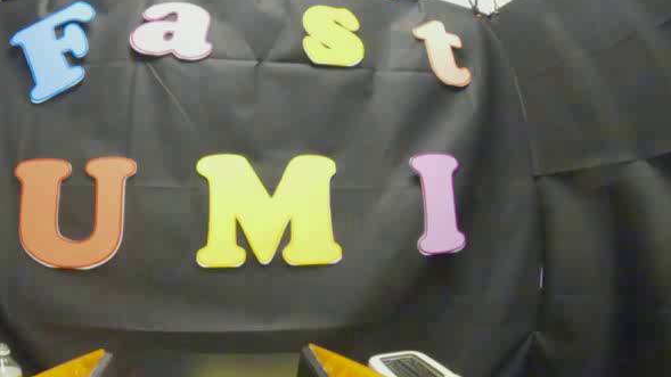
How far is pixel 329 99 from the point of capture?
1.026 m

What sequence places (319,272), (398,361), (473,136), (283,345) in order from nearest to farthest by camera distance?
(398,361), (283,345), (319,272), (473,136)

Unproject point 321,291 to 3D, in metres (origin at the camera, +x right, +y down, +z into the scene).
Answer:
(-0.023, 0.269, 0.839)

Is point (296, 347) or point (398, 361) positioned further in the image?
point (296, 347)

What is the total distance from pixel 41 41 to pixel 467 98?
133.8cm

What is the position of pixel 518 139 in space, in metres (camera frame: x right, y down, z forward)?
(0.658, -0.200, 1.181)

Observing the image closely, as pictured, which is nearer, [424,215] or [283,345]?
[283,345]

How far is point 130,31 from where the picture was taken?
87.7 centimetres

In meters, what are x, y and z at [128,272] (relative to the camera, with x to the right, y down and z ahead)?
(-0.443, 0.212, 0.700)

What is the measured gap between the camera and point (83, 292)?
648mm

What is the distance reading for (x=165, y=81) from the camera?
0.874 m

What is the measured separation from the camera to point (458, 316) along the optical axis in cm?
99.0

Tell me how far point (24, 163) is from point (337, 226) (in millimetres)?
807

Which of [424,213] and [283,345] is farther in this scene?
[424,213]

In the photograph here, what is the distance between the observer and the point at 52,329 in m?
0.594

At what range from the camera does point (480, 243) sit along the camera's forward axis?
105.4cm

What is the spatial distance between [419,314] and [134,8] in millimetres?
1304

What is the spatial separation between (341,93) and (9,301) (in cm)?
107.1

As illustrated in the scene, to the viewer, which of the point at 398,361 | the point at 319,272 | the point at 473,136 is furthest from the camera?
the point at 473,136

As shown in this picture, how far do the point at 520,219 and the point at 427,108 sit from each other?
48.7cm

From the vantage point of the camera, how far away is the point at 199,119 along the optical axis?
88.3cm

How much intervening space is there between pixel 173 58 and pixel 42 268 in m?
0.719

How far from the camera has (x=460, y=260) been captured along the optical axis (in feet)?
3.333
